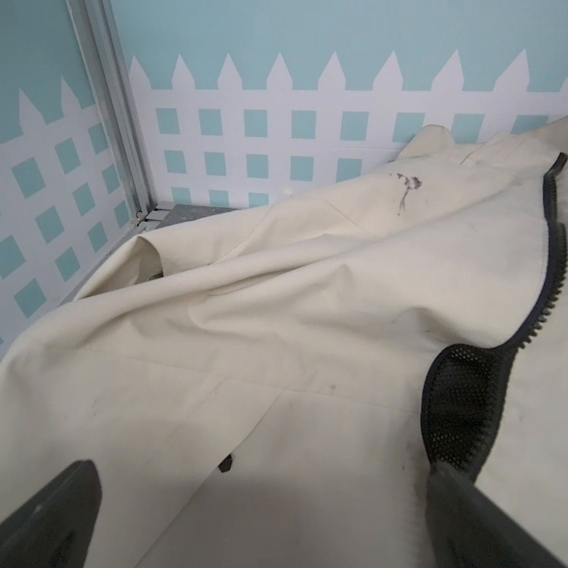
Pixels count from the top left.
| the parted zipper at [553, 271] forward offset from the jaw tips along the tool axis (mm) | 81 |
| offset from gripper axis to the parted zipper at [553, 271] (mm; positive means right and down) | [137, -25] |
